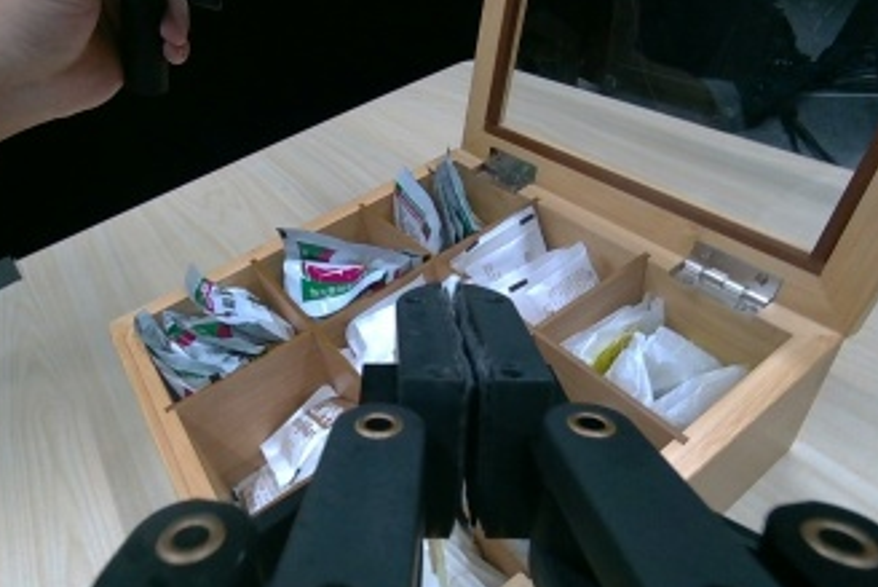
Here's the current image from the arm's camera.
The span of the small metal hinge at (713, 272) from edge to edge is 0.018 m.
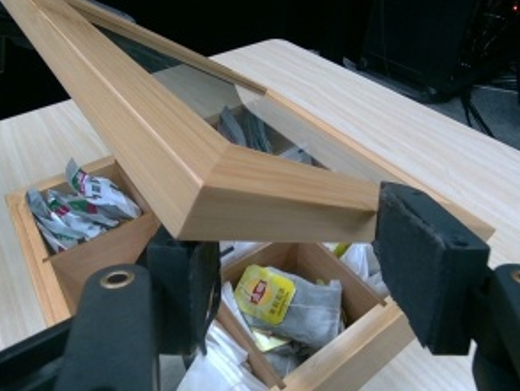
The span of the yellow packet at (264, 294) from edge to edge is 0.031 m.
